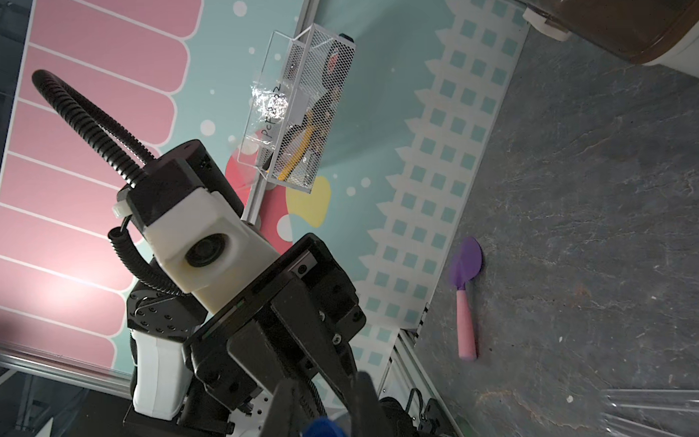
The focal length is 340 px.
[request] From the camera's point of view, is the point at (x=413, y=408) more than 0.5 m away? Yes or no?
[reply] yes
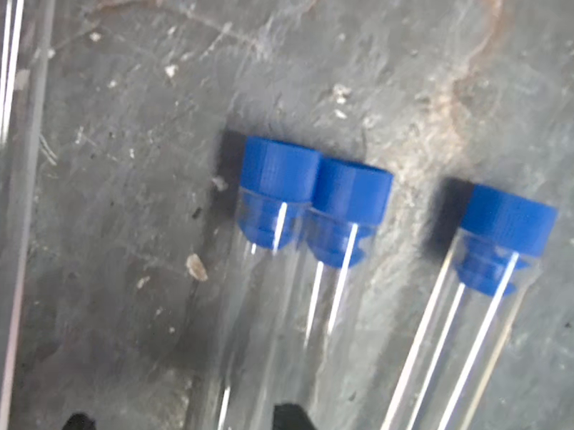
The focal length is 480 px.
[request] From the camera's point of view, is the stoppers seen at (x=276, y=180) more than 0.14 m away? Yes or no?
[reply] no
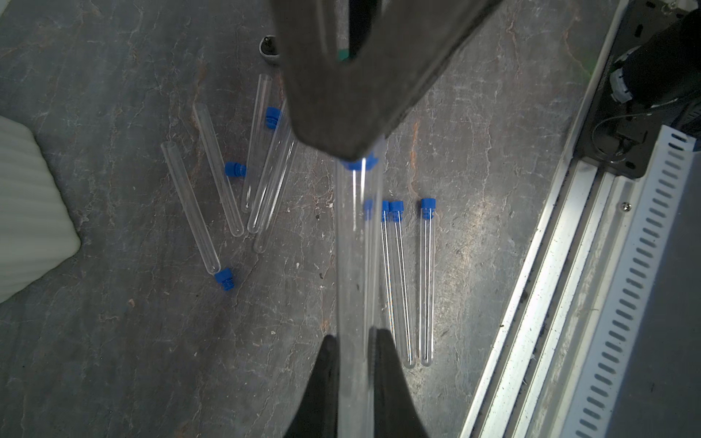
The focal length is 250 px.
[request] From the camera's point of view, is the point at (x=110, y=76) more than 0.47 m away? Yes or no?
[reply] no
